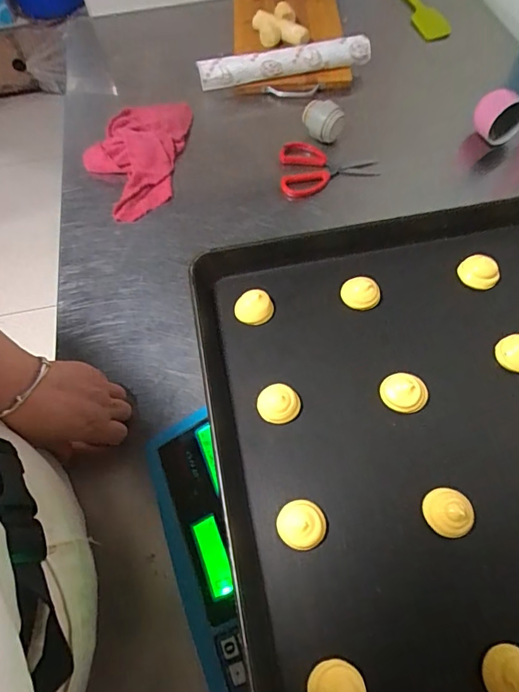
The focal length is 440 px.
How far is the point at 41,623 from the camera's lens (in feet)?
0.841

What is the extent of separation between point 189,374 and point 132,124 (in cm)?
43.9

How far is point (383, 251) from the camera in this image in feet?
1.359

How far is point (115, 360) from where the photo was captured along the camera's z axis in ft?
1.700

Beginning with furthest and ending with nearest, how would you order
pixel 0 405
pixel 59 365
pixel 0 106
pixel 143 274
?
pixel 0 106
pixel 143 274
pixel 59 365
pixel 0 405

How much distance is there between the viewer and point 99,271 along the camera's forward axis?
0.581m

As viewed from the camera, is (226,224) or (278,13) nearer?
(226,224)

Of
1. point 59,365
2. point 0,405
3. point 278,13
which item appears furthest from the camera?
point 278,13

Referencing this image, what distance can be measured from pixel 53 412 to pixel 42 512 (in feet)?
0.338

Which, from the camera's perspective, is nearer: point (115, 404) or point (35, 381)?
point (35, 381)

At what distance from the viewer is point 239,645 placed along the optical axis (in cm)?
32.9

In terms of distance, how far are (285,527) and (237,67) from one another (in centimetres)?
67.0

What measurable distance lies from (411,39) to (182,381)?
71.1 cm

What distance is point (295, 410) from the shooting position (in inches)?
13.67

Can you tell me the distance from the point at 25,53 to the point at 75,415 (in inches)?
93.81

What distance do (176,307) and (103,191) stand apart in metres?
0.252

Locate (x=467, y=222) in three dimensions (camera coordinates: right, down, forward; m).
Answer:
(0.192, -0.114, 0.409)

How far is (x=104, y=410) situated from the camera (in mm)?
425

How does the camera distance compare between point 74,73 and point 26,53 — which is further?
point 26,53

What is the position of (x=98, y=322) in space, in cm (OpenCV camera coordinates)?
(-19.7, -2.8, 54.3)

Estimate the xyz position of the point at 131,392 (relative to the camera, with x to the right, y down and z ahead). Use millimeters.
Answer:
(-142, 51, 493)

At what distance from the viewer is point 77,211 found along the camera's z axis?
0.635m

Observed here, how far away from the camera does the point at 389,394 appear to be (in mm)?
350
